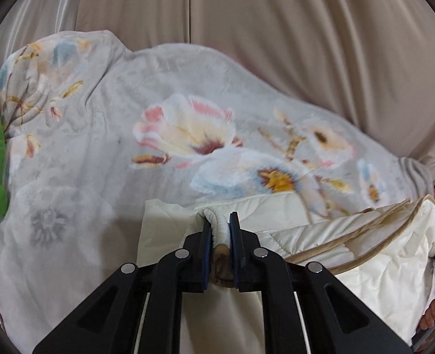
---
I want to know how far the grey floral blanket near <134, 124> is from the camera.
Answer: Roughly 27.3 centimetres
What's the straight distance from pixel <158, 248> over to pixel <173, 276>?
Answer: Roughly 8.7 centimetres
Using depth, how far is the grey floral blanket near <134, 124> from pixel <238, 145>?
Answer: Roughly 18.3 centimetres
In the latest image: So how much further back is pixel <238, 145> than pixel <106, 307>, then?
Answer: Roughly 25.6 centimetres
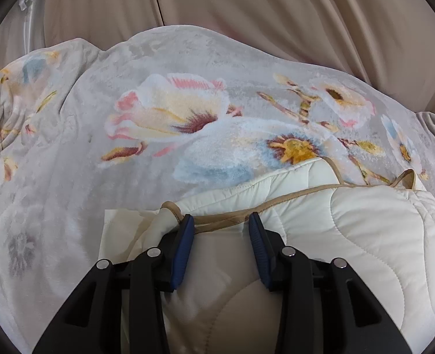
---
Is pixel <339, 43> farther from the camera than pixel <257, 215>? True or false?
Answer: True
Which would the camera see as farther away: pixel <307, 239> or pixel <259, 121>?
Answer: Pixel <259, 121>
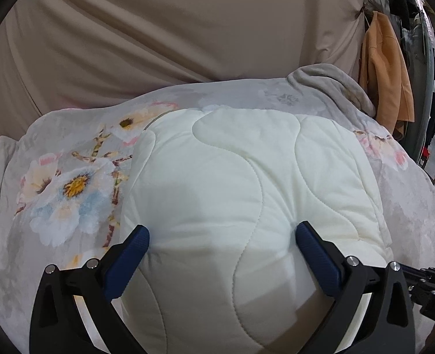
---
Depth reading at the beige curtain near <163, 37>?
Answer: Roughly 35.7 centimetres
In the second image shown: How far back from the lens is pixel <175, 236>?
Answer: Roughly 9.4 centimetres
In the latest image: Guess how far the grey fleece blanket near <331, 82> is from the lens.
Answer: Roughly 43.0 centimetres
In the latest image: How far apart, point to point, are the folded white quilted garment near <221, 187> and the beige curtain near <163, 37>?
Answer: Roughly 47.3 centimetres
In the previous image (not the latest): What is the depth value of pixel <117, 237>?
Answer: Roughly 10.7 centimetres
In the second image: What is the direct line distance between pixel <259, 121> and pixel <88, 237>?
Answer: Roughly 23.0 centimetres
